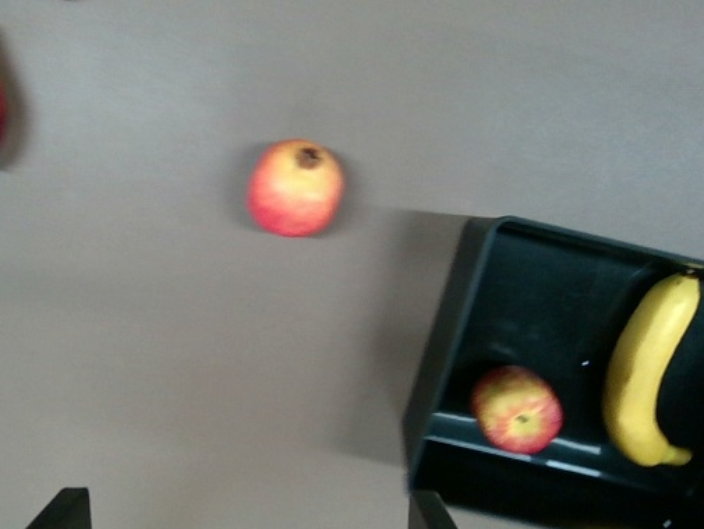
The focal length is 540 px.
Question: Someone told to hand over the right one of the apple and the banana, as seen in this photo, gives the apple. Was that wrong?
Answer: Yes.

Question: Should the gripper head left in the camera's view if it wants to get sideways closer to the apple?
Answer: No.

